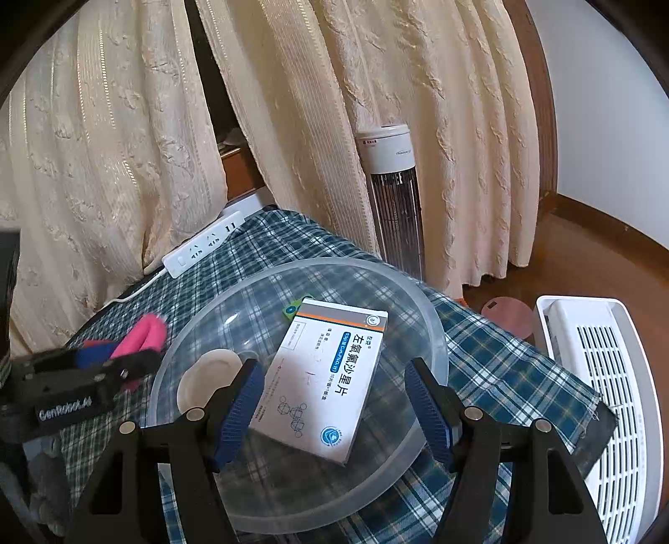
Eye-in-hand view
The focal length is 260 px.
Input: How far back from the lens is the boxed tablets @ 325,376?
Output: It's about 14.2 centimetres away.
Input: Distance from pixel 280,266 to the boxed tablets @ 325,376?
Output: I get 14.1 centimetres.
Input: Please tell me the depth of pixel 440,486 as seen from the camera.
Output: Pixel 440,486 sits about 9.6 centimetres away.
